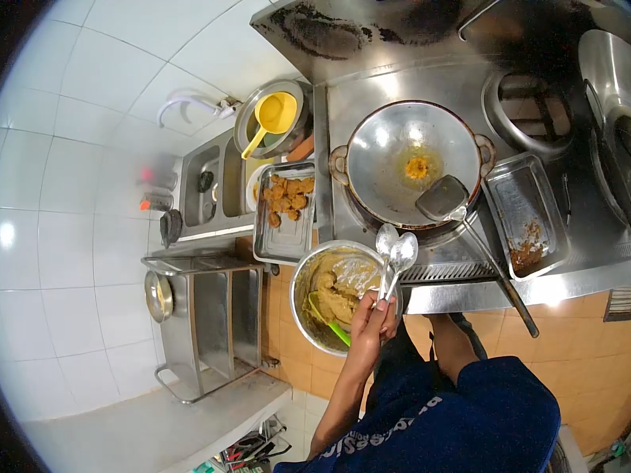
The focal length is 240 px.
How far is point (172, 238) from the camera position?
121.1cm

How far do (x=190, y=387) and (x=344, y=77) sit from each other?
6.322ft

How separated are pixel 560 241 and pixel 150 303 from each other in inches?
73.45

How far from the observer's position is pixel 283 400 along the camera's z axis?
157.7 cm

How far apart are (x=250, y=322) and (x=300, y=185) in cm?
111.5

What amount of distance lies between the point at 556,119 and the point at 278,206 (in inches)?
48.91

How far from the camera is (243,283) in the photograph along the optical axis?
1597mm

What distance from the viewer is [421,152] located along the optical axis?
0.56m

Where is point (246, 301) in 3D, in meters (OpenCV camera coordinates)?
(-0.481, 0.436, 1.569)

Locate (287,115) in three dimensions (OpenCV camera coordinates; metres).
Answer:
(-0.109, -0.427, 0.782)

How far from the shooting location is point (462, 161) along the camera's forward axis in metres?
0.48

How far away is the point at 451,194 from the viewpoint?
19.46 inches

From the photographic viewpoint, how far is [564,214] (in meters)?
0.37

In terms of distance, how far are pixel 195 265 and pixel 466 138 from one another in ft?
5.13

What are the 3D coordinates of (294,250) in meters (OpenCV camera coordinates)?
(-0.076, 0.049, 0.852)

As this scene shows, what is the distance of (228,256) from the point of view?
5.395ft

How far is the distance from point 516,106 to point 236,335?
2.12 m

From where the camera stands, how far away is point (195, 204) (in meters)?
1.26
